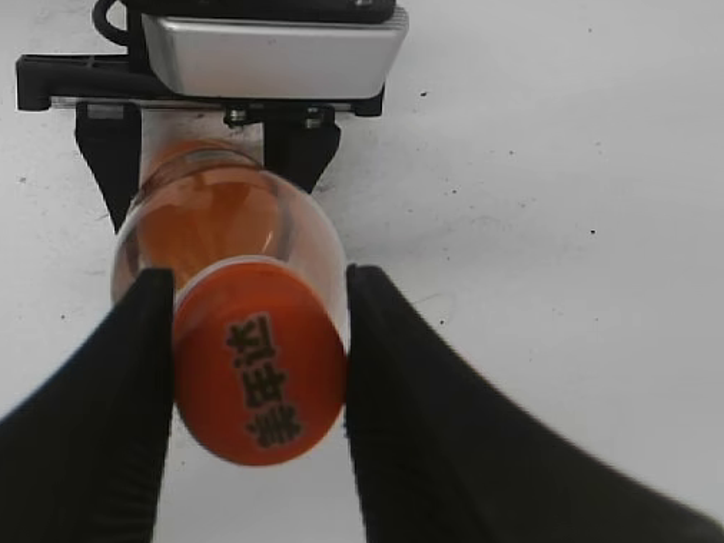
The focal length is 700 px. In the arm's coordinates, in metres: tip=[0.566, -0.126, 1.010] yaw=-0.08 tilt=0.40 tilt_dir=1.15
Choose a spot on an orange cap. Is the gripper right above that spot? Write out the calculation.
Orange cap: at (259, 358)
Where the gripper would land: (262, 329)
Offset right in the picture ≈ -0.003 m
Offset up in the picture ≈ 0.001 m
Picture right, in the arm's axes = (cos(yaw), sin(yaw)) = (cos(-0.08), sin(-0.08)) = (0.997, -0.080)
Picture up, in the arm's axes = (-sin(yaw), cos(yaw)) = (0.080, 0.997)
Move = offset right * picture right + offset up * picture up = -0.003 * (0.997, -0.080) + 0.001 * (0.080, 0.997) = (-0.003, 0.001) m
Target = tip + move = (0.566, -0.126) + (-0.003, 0.001) = (0.563, -0.125) m
Length of the move = sqrt((-0.003)^2 + 0.001^2) = 0.003 m
Lined up (within 0.02 m)? 0.003 < 0.02, so yes
